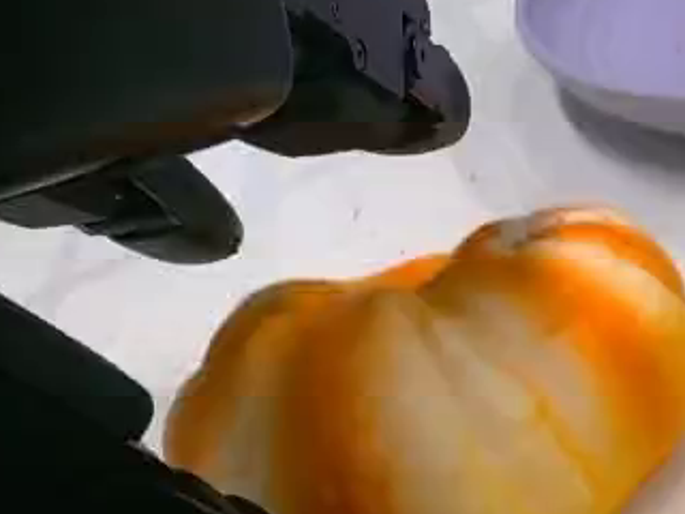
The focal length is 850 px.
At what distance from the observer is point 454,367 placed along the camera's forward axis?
0.13 metres

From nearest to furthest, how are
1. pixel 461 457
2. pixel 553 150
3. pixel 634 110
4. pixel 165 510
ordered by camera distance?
pixel 165 510 → pixel 461 457 → pixel 634 110 → pixel 553 150

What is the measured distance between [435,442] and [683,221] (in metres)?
0.11

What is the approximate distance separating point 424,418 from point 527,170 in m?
0.13

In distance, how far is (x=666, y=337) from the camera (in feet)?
0.45

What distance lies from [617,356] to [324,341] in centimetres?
4.6

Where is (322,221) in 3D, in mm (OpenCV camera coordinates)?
(-7, -11, 271)

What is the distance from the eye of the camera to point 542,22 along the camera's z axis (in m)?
0.26

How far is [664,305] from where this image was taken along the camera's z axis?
5.50 inches

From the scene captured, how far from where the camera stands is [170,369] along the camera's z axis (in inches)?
9.65

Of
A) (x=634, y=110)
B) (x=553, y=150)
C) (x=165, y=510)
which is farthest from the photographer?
(x=553, y=150)

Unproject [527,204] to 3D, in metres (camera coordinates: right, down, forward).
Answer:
(0.050, -0.014, 0.231)

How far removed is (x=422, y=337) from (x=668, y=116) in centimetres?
9.9

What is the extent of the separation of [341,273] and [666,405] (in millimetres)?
121

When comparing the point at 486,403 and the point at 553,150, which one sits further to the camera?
the point at 553,150

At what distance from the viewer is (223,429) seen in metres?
0.14

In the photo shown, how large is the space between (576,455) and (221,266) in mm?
169

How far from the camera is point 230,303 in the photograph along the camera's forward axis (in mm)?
259

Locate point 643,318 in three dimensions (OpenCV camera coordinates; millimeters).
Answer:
(48, 10, 137)

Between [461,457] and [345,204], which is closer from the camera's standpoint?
[461,457]

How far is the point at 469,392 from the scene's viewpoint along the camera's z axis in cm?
12.9

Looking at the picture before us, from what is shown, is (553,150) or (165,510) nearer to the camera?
(165,510)

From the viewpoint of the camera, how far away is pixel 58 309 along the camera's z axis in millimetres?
308
